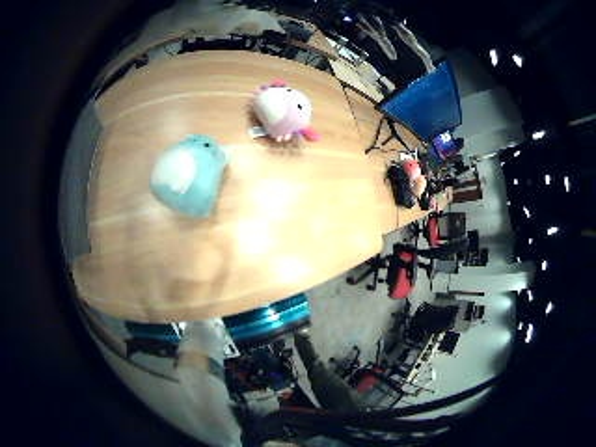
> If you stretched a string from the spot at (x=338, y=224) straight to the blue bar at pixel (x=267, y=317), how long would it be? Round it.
Around 30 cm.
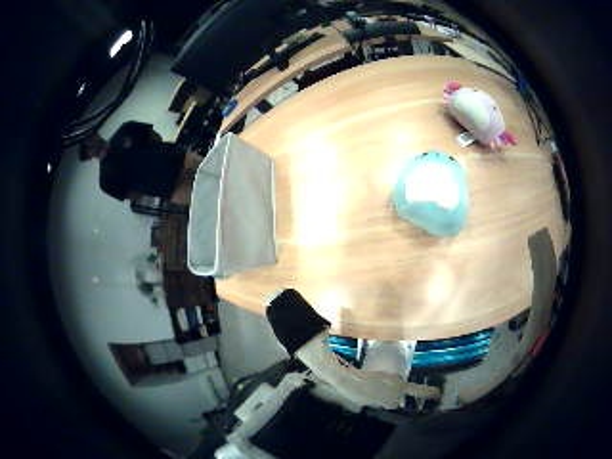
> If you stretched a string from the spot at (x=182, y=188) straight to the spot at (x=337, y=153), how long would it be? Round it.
Around 107 cm.
